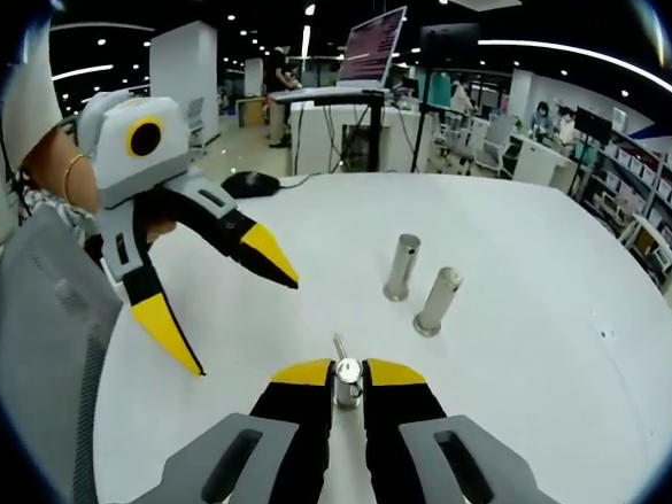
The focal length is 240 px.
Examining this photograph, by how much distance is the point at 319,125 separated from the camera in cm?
169.8

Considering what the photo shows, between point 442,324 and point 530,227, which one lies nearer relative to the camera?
point 442,324

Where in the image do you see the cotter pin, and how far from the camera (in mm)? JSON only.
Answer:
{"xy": [338, 347], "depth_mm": 182}

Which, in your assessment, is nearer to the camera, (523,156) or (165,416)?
(165,416)

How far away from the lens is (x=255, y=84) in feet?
13.861

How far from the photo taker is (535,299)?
8.70 inches

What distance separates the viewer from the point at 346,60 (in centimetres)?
61.7

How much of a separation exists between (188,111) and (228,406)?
3.730 m

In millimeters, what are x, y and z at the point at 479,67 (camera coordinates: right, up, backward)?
(3547, 4662, -3957)

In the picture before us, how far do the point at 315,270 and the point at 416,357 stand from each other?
0.135 meters

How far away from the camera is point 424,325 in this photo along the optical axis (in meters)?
0.192

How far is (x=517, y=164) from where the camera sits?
2494 millimetres

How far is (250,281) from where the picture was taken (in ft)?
0.785

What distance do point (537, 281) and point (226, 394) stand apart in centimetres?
37.1

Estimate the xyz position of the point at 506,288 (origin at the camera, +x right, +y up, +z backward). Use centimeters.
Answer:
(20.1, -4.4, -23.6)

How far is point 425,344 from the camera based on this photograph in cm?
18.7

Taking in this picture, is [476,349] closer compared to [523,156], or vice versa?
[476,349]

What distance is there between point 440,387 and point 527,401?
0.090m
